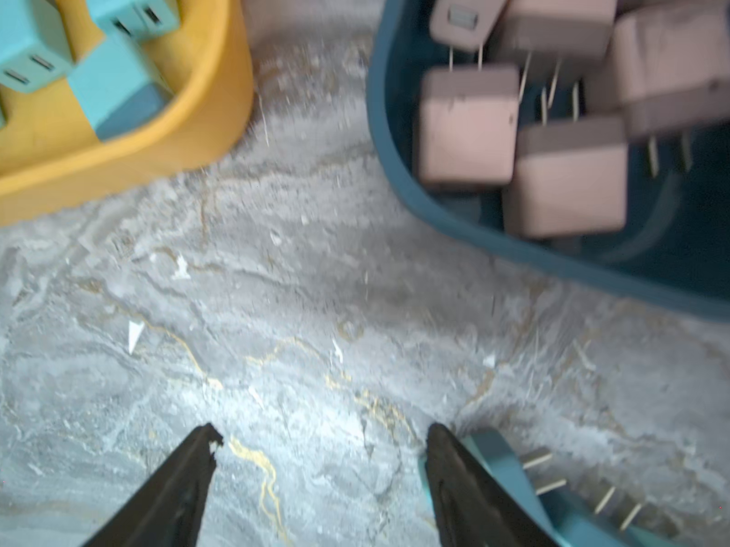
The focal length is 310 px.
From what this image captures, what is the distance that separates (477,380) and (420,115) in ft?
0.42

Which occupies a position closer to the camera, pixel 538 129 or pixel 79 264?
pixel 538 129

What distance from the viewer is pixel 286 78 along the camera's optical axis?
16.7cm

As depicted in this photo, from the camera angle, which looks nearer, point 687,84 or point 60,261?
point 687,84

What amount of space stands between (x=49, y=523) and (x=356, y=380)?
22.0cm

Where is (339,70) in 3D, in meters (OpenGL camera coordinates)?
(-0.015, 0.104, -0.167)

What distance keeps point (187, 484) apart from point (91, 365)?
162 mm

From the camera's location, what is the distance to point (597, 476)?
6.92 inches

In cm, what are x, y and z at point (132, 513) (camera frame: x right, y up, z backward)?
(-4.8, -4.6, -5.8)

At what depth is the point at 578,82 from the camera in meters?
0.16

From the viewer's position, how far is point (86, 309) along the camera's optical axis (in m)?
0.17

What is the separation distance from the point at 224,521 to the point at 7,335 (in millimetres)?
179

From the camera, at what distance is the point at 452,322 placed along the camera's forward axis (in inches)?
6.79

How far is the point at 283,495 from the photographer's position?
17.5cm

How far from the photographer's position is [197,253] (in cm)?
17.0

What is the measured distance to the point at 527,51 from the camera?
143mm
